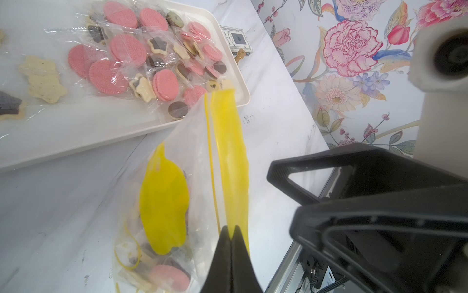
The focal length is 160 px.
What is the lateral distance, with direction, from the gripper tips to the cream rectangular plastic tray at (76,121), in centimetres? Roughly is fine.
Maybe 19 cm to the left.
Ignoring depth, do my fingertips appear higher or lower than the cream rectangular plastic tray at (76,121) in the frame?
The fingertips are lower in the frame.
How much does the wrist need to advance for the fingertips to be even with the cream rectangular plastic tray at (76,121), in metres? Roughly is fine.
About 0.12 m along the axis.
